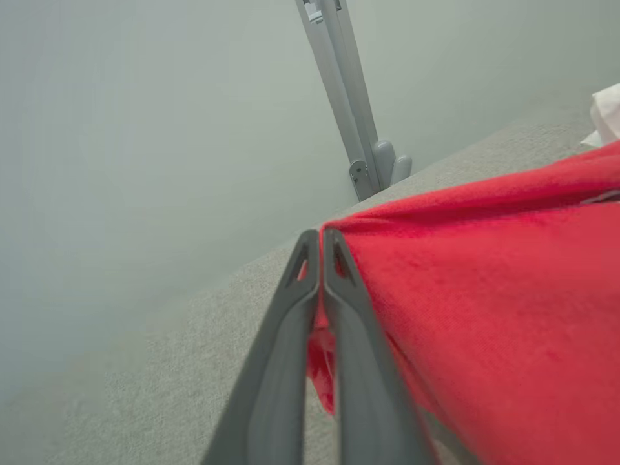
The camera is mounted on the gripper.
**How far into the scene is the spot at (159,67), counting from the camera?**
That's 0.380 metres.

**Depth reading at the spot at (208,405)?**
It's 0.169 metres away.

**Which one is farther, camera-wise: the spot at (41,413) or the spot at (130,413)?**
My answer is the spot at (41,413).

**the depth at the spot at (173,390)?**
The depth is 0.183 metres.

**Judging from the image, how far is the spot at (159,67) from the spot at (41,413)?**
About 0.370 metres apart.

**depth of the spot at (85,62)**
0.346 metres or so.

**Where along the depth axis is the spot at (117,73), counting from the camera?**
0.366 metres from the camera.

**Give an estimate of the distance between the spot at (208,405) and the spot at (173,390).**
Straight line: 0.029 metres.

